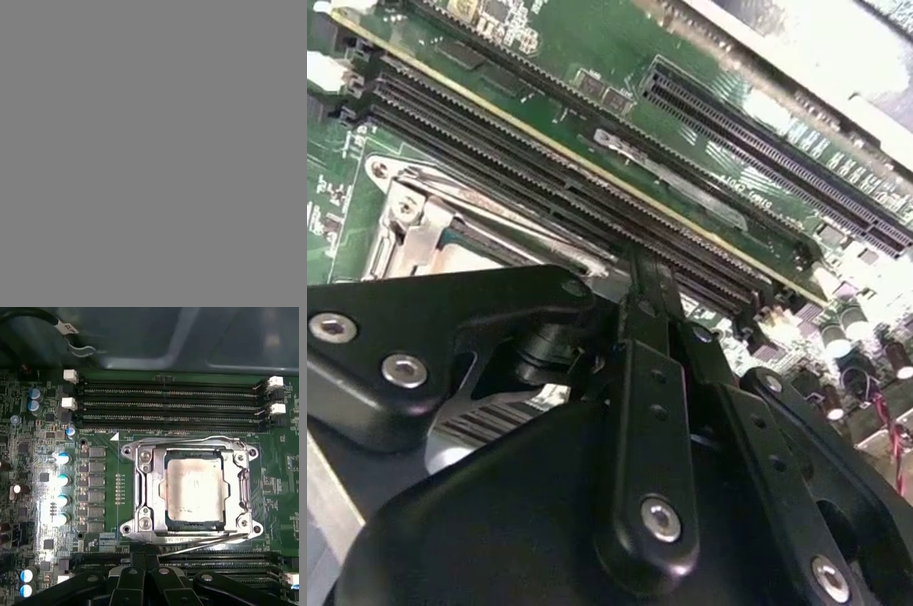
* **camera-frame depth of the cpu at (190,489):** 18 cm
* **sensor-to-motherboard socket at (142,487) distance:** 18 cm
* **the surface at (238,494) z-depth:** 18 cm
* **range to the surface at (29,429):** 18 cm
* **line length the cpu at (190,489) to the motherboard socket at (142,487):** 3 cm
